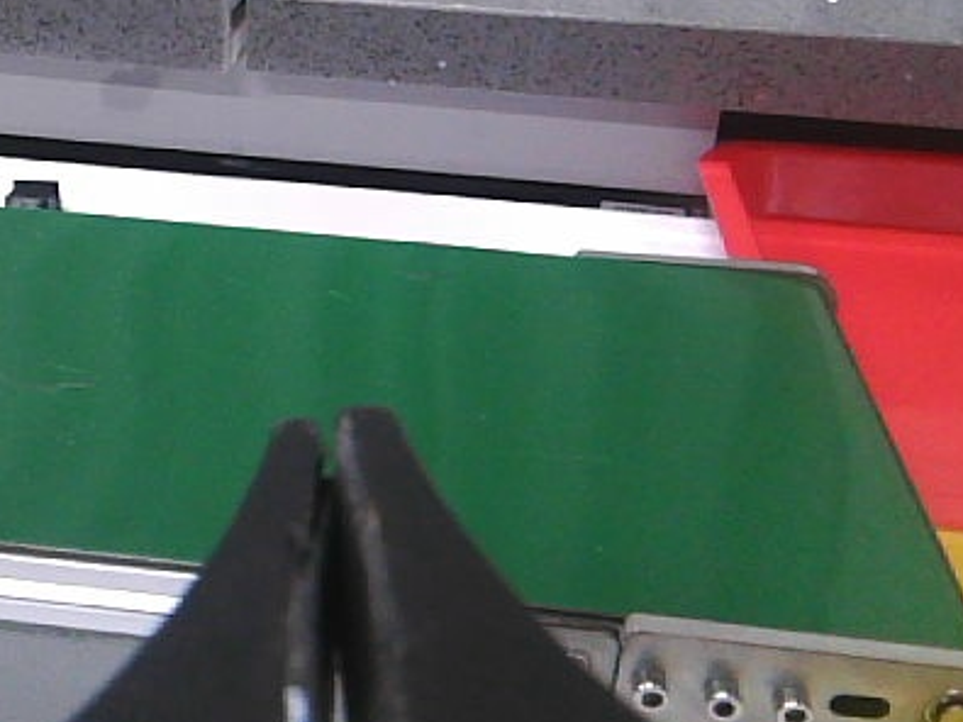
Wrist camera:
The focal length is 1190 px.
Projected onto the approach axis, the distance from the fingertips to the red tray seen at (939, 335) comes to 318 millimetres.
With the gripper as reference, the red tray seen at (939, 335) sits to the right.
